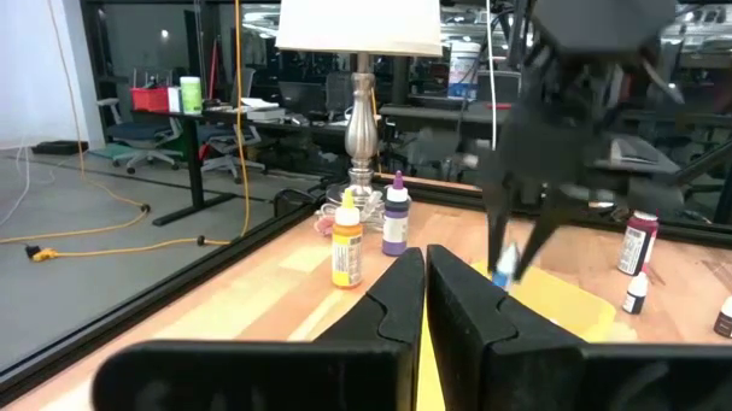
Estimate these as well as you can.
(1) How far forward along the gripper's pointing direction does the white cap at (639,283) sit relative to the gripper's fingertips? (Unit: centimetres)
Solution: 28.1 centimetres
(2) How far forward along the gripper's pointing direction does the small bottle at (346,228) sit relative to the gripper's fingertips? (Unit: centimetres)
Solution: 31.1 centimetres
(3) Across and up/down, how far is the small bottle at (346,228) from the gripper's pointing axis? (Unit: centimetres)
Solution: 6.0 centimetres to the left and 12.9 centimetres down
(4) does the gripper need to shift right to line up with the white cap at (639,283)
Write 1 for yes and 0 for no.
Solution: 1
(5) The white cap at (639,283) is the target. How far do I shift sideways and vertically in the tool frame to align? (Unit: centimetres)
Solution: 27.1 centimetres to the right and 18.4 centimetres down
